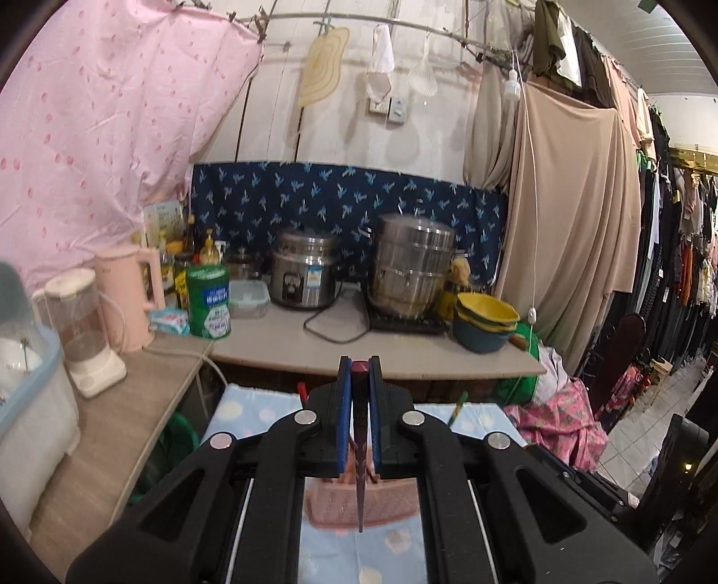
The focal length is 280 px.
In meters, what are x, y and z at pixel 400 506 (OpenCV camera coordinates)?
(0.058, 0.309, 0.306)

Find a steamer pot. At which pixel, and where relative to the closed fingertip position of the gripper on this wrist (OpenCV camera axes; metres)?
[415, 270], offset (0.172, -0.101, 0.713)

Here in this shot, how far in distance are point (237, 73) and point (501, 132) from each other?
1237mm

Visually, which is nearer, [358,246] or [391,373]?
[391,373]

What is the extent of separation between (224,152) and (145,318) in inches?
35.34

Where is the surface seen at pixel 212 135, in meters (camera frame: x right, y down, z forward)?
(-0.699, -0.739, 1.020)

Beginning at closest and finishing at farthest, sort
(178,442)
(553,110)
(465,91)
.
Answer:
(178,442), (553,110), (465,91)

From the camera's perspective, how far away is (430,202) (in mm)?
1138

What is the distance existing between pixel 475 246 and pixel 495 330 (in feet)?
1.58

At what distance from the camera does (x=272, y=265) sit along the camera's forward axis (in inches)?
36.98

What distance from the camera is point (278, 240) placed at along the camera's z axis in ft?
3.01

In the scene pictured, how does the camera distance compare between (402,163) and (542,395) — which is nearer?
(542,395)

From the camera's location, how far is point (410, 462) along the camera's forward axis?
6.6 cm

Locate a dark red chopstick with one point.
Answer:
(360, 471)

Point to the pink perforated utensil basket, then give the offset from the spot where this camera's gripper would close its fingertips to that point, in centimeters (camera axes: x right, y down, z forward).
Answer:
[392, 502], offset (4.5, 25.2, 16.2)

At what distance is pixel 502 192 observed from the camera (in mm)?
1133

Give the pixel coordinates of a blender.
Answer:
(85,333)

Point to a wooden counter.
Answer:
[120, 404]

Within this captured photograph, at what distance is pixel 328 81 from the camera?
0.79 m

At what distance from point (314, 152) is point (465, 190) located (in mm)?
706

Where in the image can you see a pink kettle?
[133, 296]

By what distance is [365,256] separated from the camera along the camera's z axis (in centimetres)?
122.0

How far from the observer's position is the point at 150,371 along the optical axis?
1.536 feet
